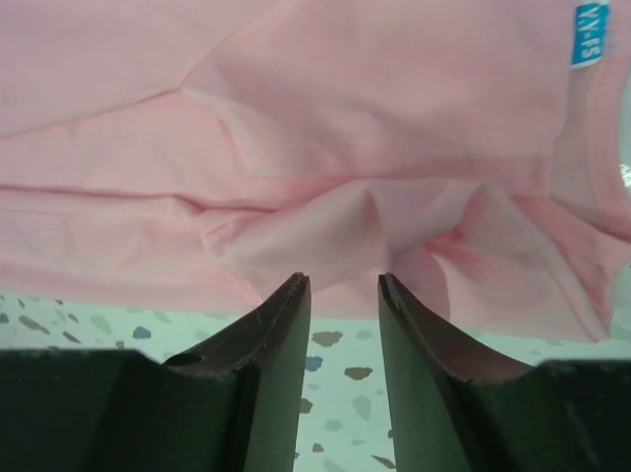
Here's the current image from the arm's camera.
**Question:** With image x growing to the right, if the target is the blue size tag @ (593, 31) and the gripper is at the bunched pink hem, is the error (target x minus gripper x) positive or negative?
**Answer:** positive

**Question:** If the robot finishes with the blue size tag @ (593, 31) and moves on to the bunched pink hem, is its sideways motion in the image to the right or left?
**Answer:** left

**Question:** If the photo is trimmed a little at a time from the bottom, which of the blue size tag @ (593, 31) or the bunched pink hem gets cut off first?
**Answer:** the bunched pink hem

